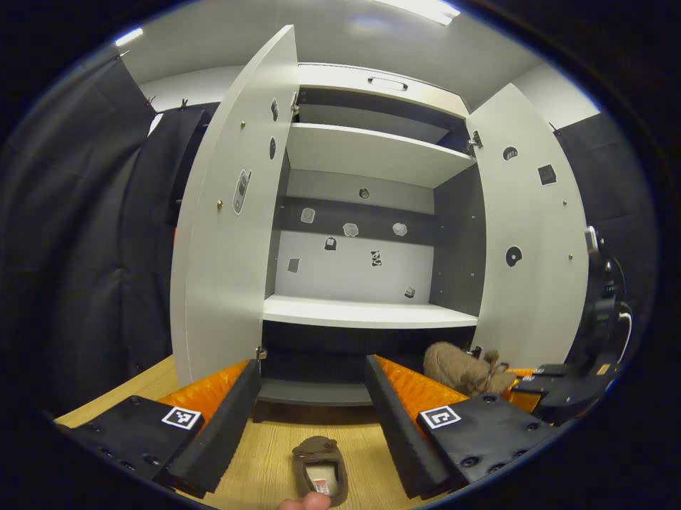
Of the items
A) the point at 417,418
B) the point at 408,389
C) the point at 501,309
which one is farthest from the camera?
the point at 501,309

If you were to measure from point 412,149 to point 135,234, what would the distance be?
1.10 m

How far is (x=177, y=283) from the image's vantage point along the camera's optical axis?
12.8 centimetres

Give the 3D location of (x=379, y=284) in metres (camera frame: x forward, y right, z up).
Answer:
(0.744, 0.130, -0.110)

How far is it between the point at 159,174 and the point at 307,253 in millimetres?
834

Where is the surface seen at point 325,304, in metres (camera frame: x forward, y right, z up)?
(0.581, -0.038, -0.147)

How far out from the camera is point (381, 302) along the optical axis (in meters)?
0.74

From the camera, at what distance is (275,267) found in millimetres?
686

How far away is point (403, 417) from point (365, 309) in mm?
474

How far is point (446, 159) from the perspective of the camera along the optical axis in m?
0.52

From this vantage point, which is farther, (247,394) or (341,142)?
(341,142)

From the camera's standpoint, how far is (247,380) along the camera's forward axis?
111 millimetres

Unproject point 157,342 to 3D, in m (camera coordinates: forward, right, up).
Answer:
(0.740, -0.855, -0.478)

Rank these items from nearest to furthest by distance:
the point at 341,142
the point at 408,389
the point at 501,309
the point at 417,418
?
the point at 417,418
the point at 408,389
the point at 501,309
the point at 341,142

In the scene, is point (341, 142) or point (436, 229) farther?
point (436, 229)

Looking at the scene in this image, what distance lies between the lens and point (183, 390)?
7.8cm

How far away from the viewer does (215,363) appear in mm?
172

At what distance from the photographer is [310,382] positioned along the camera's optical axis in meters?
0.44

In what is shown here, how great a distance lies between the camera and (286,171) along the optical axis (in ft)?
2.18

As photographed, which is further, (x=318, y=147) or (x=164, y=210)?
(x=164, y=210)

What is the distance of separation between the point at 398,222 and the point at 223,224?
0.66 m

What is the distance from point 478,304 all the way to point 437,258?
290 millimetres

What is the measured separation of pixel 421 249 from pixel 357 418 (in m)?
0.64
